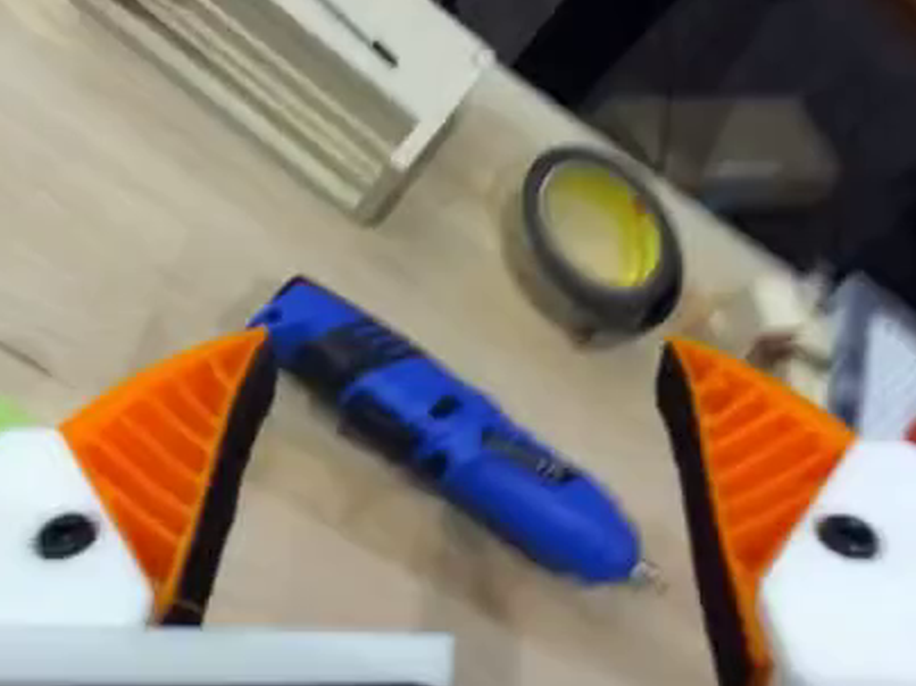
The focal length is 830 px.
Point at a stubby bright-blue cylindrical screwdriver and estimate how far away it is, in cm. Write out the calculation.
Location: (451, 437)
Endpoints: (264, 306), (641, 575)
Size in the image = √((641 − 264)² + (575 − 306)²) = 463 px
True size ≈ 20.6 cm
Depth = focal length × true size ÷ size in the image = 830 × 20.6 ÷ 463 = 36.9 cm
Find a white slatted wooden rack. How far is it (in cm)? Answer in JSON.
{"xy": [269, 37], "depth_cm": 40.2}
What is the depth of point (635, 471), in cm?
44.0
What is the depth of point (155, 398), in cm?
17.7
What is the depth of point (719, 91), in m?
2.18
